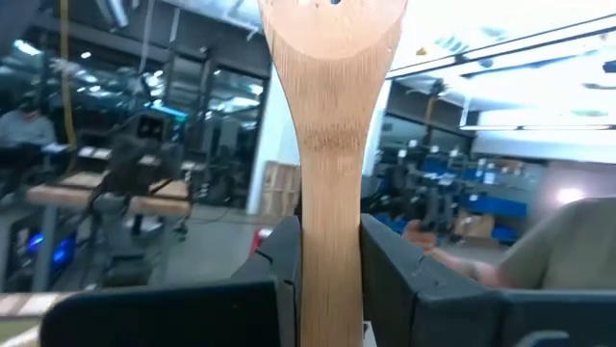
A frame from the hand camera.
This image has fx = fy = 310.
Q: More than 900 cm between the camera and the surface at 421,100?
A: no
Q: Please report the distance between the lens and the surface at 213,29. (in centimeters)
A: 385.7 cm
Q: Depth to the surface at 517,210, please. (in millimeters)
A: 3758 mm
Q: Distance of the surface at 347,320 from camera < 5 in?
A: yes
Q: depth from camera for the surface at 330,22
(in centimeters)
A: 10.7 cm
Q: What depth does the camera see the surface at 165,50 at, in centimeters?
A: 365.8 cm
